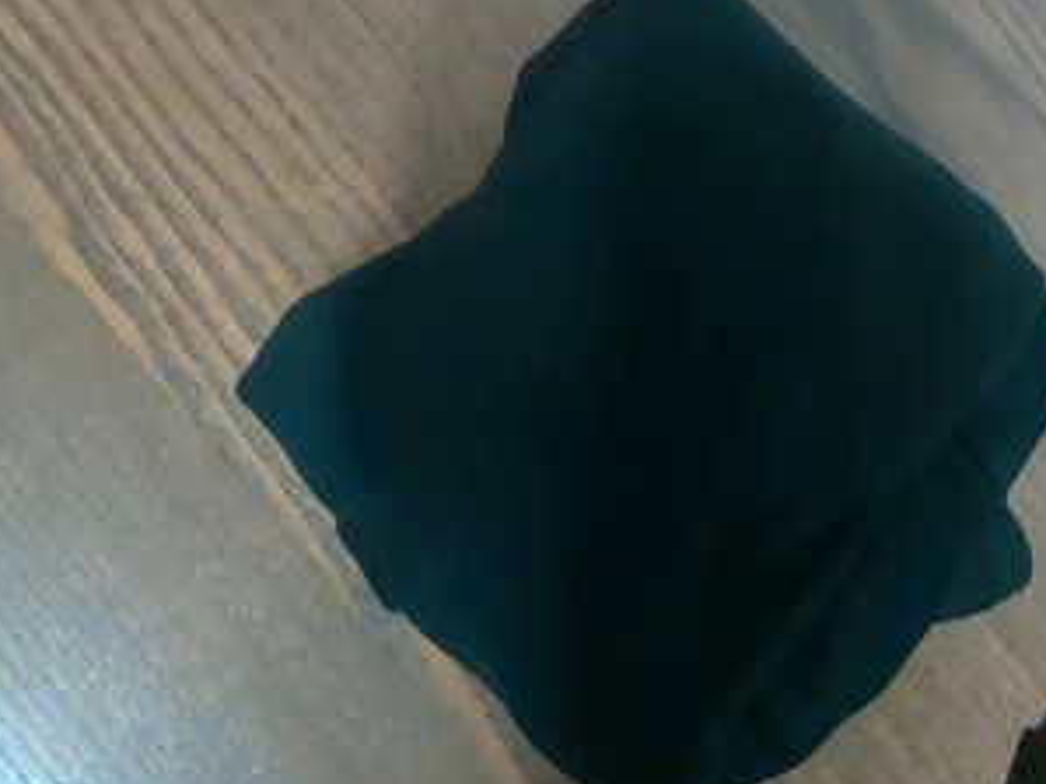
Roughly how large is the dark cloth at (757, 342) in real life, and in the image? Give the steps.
Actual span: about 18.7 cm
Endpoints: (452, 657), (932, 163)
Span in pixels = sqrt((932 - 452)^2 + (657 - 163)^2) = 689 px
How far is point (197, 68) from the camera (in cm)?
31.9
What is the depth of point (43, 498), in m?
0.29
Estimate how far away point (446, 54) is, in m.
0.34
